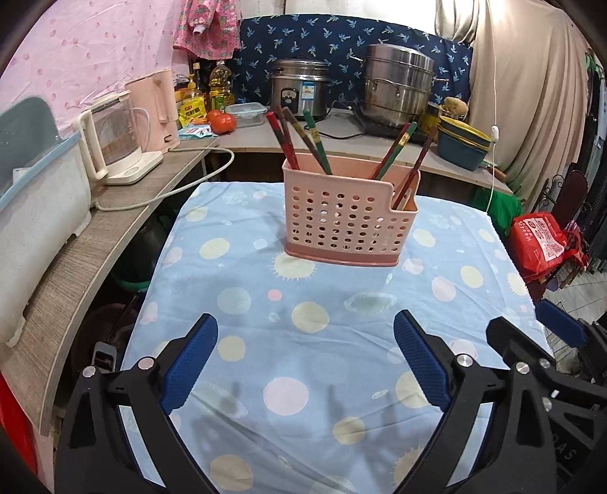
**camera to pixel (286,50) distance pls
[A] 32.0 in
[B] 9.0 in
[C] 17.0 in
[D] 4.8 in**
[A] 32.0 in

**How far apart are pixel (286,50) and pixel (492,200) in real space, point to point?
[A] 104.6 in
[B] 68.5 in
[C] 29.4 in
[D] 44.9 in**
[D] 44.9 in

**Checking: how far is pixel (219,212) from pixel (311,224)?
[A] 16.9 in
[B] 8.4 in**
[B] 8.4 in

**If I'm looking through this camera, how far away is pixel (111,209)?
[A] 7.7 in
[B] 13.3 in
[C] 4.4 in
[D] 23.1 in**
[B] 13.3 in

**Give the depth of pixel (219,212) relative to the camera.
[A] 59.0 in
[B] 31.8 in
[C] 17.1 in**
[C] 17.1 in

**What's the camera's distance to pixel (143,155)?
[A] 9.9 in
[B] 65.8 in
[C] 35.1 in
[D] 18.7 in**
[D] 18.7 in

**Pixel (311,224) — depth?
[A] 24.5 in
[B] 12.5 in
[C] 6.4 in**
[B] 12.5 in

